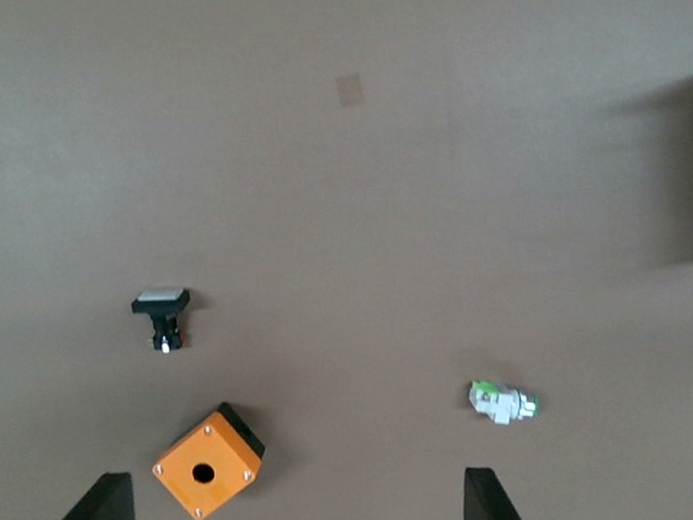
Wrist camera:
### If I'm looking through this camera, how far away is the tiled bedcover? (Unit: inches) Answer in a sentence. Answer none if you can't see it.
none

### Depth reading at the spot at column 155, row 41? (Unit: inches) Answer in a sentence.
The spot at column 155, row 41 sits about 21.4 in away.

